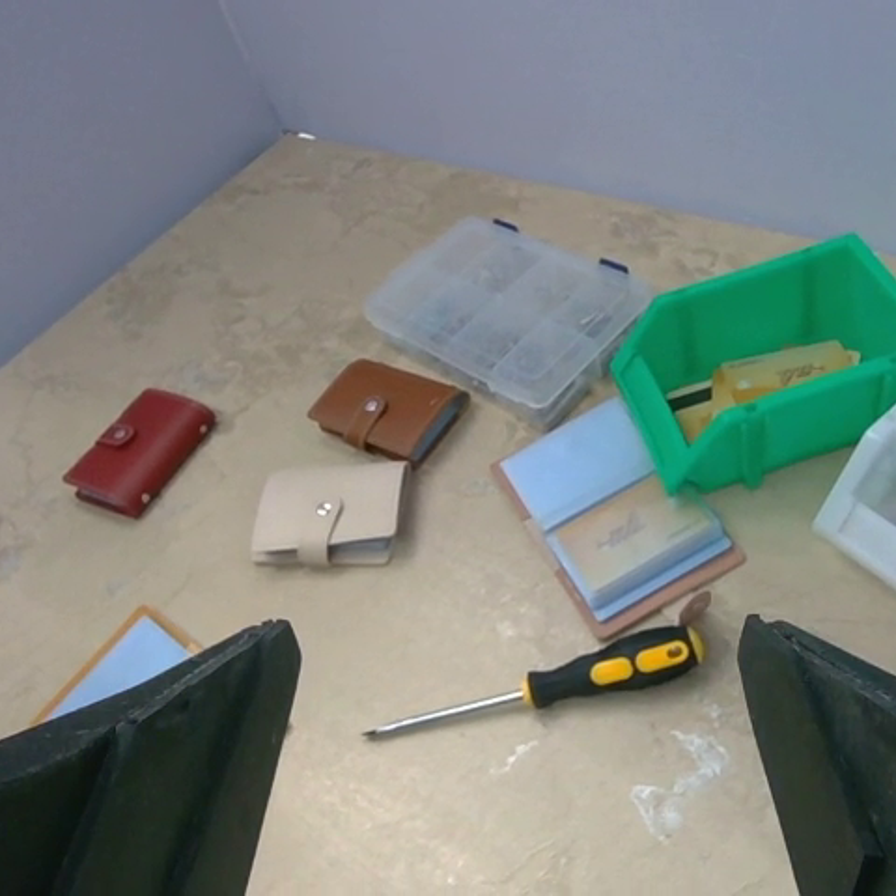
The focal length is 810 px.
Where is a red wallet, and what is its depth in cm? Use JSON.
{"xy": [150, 439], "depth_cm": 64.6}
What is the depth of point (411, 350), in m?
0.659
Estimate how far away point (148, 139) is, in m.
0.874
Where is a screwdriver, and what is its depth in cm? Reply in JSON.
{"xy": [656, 654], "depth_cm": 44.1}
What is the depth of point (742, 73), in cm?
59.4
